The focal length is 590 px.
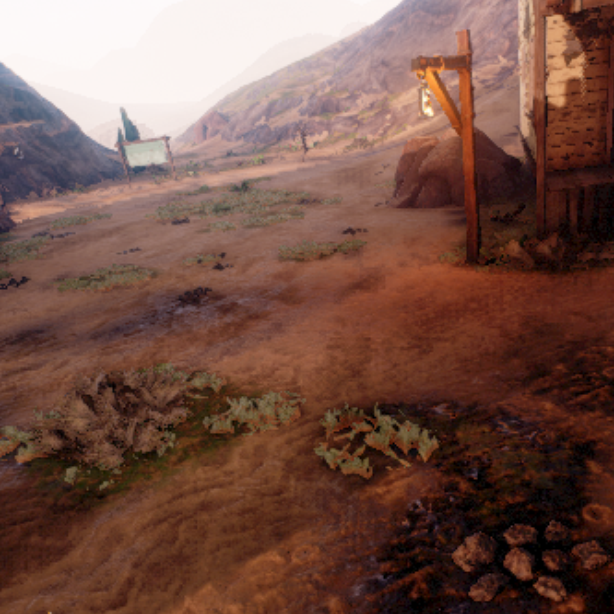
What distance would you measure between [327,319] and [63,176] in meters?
30.4

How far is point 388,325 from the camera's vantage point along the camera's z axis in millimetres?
7731

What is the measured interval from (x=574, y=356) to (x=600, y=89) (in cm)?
678

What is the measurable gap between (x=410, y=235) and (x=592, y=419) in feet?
27.0

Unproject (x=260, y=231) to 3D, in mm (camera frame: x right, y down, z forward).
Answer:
(-1113, -1841, 15602)

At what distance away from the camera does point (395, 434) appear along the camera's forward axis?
502cm

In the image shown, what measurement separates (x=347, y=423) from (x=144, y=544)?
2027mm

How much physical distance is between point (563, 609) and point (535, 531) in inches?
23.5

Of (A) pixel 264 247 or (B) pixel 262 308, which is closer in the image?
(B) pixel 262 308

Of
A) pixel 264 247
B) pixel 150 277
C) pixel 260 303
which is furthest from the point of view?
pixel 264 247

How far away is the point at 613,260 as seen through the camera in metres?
8.75

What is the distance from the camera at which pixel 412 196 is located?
1567 cm

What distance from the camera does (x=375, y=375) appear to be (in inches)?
250

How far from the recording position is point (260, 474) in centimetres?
485

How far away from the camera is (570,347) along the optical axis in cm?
613

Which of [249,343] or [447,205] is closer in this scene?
[249,343]

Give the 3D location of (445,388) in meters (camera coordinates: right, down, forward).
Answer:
(1.40, 0.83, 5.78)

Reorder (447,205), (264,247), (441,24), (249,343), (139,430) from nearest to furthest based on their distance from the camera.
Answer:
(139,430), (249,343), (264,247), (447,205), (441,24)

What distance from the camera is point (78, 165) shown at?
37.5 metres

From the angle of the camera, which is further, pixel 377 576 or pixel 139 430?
pixel 139 430

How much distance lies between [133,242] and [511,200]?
1002 centimetres

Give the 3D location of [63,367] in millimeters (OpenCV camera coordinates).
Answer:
(-3179, 851, 8046)

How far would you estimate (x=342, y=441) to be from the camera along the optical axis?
5127 millimetres
